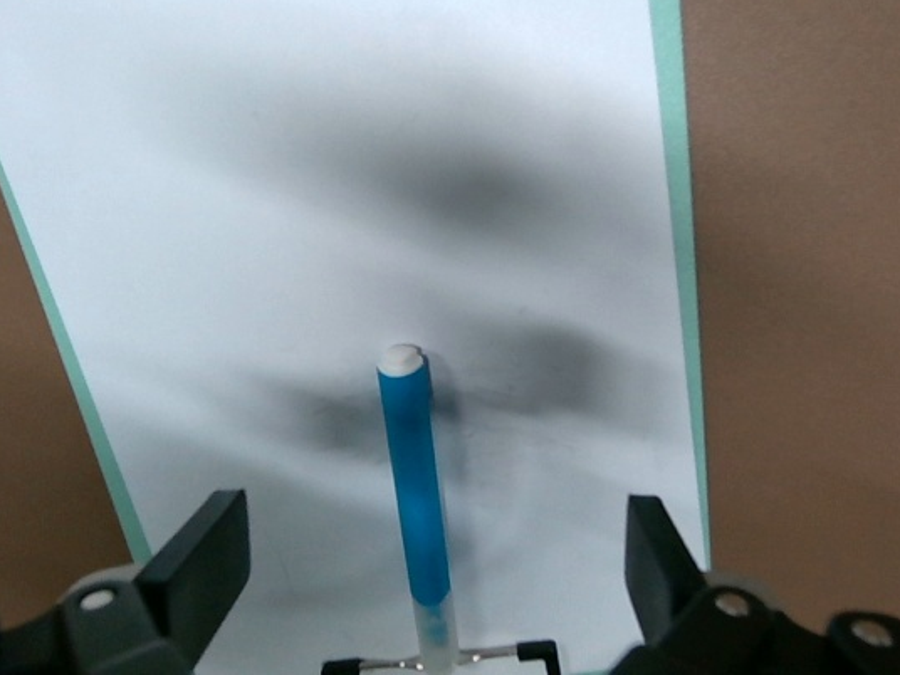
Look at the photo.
How much do the fingers need to go left or right to get in line with the blue marker @ (405, 385)?
Looks like 1.5 cm to the left.
Teleop check — nudging the hand 10 cm forward, would it still be short of the blue marker @ (405, 385)?
no
